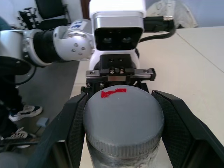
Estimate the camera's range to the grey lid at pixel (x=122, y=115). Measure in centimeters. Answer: I'd estimate 7.6 cm.
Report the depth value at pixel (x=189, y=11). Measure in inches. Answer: About 40.2 in from the camera.
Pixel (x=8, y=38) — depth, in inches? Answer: Its depth is about 8.7 in.
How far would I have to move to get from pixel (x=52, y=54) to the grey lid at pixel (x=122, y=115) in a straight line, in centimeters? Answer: 19.7 cm
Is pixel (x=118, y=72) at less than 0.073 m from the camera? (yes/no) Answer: no
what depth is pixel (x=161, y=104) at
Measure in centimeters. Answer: Around 8.8 cm.
